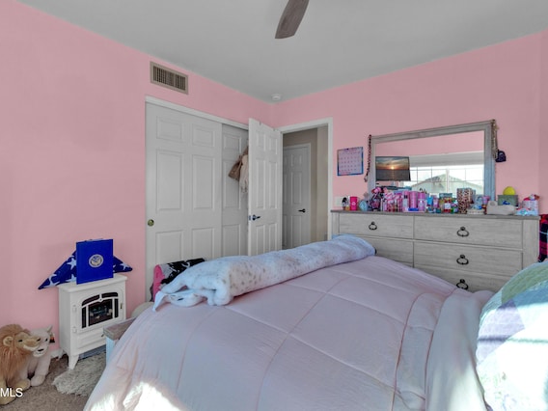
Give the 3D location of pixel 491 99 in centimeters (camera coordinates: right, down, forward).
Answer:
(193, -94, 257)

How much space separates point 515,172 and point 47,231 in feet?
12.6

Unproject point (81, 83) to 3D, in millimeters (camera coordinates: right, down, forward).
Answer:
(-1578, -998, 2222)

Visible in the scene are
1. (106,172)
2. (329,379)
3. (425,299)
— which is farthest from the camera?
(106,172)

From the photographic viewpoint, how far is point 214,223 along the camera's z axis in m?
3.34

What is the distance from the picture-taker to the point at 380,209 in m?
2.98

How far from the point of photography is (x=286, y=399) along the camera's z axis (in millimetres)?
687

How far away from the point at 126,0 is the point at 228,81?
4.64 feet

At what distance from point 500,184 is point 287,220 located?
311cm

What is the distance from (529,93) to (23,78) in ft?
13.0

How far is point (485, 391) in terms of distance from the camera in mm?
598

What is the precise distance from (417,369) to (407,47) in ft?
8.96

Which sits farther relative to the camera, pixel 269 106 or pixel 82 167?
pixel 269 106

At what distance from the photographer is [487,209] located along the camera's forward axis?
94.1 inches

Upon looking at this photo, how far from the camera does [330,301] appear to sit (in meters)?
1.09

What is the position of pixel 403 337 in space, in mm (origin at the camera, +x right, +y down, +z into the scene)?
(405, 414, 893)

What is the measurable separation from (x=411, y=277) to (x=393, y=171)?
179cm

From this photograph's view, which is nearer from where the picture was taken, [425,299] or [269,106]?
[425,299]

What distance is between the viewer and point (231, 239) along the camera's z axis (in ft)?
11.7

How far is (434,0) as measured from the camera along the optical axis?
6.42 feet

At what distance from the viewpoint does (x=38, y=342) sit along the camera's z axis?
5.54ft

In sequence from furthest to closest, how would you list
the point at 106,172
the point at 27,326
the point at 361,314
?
1. the point at 106,172
2. the point at 27,326
3. the point at 361,314

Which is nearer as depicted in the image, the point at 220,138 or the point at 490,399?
the point at 490,399
